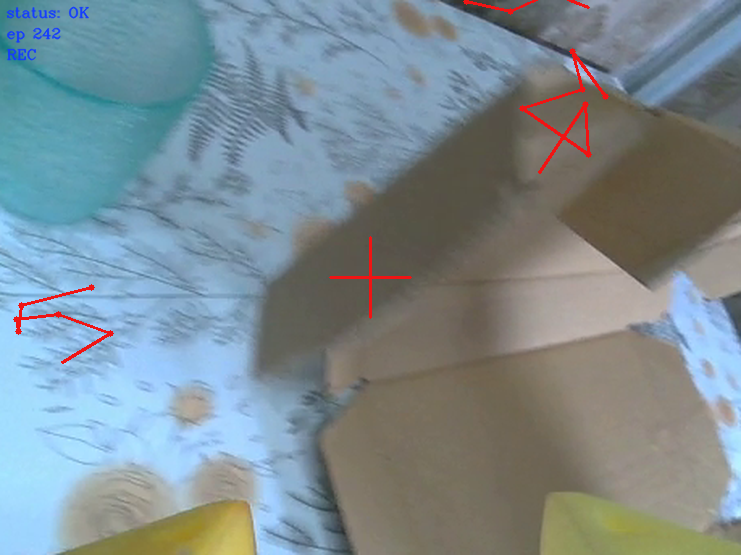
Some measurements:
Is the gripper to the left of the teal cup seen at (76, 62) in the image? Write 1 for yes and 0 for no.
0
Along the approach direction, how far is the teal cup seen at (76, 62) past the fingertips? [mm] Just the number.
207
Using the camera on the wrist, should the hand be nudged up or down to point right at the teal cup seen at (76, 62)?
up
